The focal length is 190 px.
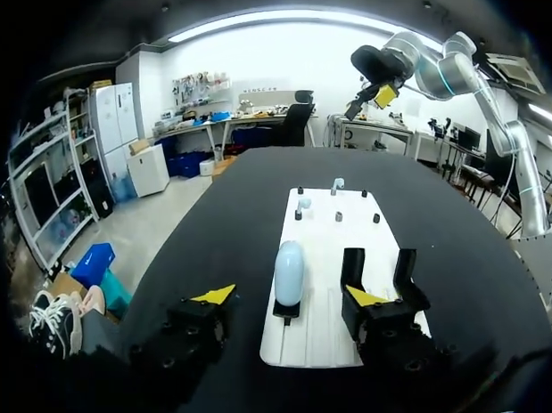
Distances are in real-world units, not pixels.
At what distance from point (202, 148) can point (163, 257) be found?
320.7 centimetres

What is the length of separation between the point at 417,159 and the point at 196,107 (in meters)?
4.138

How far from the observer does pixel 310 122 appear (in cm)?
275.7

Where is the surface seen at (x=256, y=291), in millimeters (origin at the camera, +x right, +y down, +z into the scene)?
(-22, 89, 184)

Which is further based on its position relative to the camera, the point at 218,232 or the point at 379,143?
the point at 379,143

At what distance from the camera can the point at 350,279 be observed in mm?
155

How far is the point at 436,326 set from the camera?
109 millimetres

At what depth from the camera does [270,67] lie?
2399 mm

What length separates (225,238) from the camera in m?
0.262

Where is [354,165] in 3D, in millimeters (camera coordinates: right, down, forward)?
(223, -122, 499)

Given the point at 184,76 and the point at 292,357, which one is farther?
the point at 184,76

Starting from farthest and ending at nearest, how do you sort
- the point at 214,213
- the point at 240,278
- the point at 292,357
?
the point at 214,213 → the point at 240,278 → the point at 292,357

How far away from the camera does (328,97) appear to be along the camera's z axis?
8.229 feet

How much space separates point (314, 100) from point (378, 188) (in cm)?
276.2

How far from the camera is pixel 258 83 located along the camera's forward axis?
100.60 inches

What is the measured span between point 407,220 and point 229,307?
31.1cm

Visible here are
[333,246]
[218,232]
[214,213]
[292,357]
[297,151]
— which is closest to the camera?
[292,357]

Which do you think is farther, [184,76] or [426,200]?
[184,76]

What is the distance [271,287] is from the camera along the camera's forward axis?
18.7 centimetres

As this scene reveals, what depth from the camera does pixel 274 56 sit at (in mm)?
2297

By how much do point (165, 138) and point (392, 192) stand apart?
3386mm

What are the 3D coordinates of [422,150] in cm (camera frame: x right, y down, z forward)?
(263.8, -108.8, 257.7)

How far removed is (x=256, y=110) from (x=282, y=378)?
10.299ft
